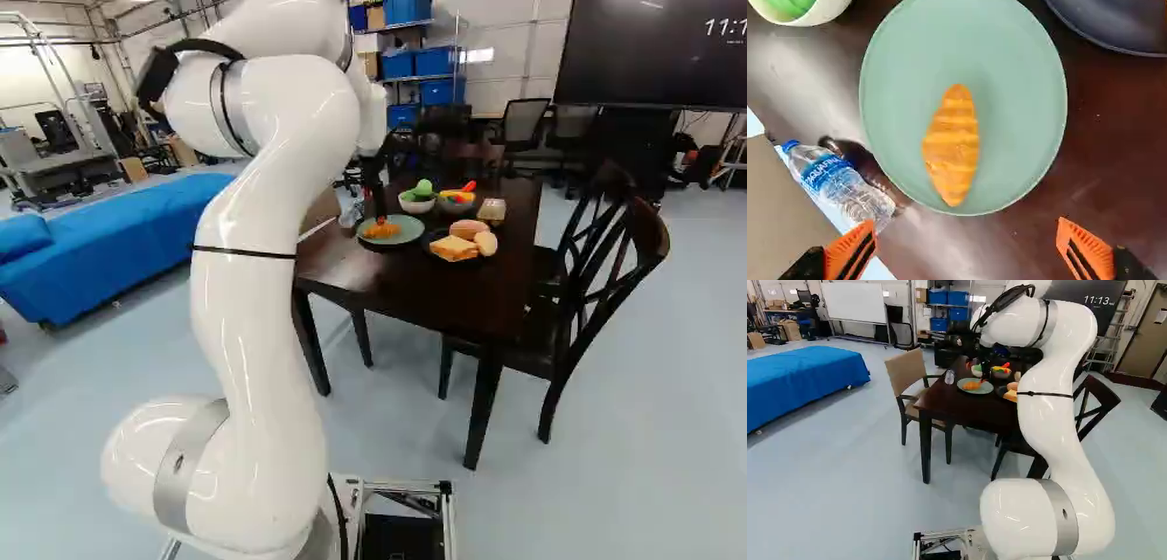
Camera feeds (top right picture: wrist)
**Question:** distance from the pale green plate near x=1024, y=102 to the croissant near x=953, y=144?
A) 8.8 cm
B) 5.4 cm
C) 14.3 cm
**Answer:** A

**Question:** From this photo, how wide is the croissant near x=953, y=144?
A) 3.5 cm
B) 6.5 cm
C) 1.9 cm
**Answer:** B

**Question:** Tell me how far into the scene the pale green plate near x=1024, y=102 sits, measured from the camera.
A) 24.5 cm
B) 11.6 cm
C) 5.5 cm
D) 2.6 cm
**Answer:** A

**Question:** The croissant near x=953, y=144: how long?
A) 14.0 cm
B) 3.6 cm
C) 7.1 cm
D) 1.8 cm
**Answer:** A

